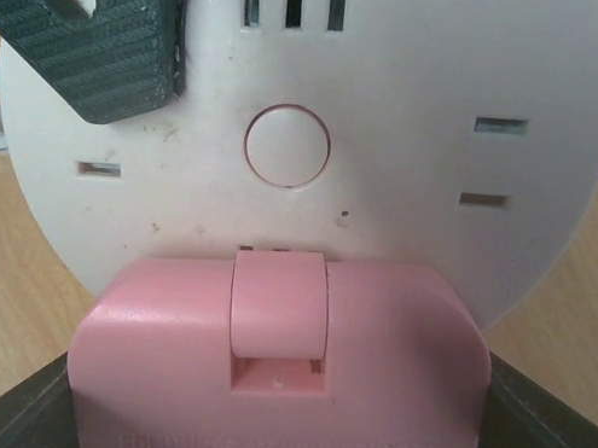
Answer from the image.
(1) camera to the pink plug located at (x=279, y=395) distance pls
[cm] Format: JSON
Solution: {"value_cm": 7}
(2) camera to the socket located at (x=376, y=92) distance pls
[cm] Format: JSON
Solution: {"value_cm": 7}
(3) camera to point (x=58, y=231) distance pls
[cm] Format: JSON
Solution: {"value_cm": 8}
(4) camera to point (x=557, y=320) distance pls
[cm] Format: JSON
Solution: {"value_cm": 32}
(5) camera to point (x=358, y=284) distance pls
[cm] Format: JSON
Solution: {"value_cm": 7}
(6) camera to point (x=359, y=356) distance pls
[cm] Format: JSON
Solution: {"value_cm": 7}
